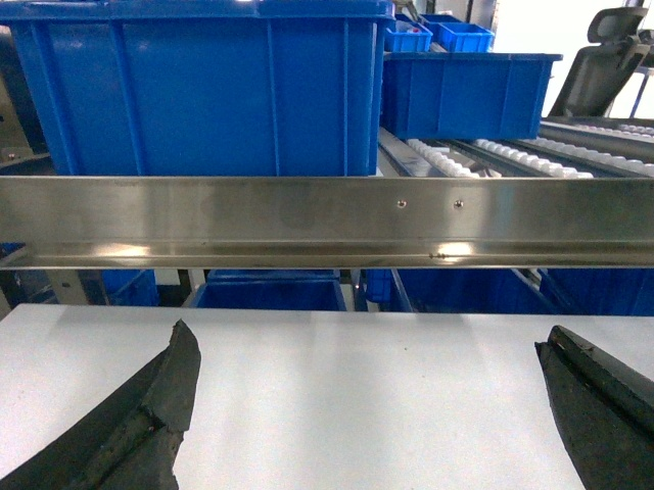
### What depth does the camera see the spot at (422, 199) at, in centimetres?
41

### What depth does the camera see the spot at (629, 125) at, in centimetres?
130

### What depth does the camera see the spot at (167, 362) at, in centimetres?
9

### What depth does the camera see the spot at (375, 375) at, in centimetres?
43

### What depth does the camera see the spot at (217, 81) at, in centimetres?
37

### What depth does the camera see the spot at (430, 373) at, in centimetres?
44

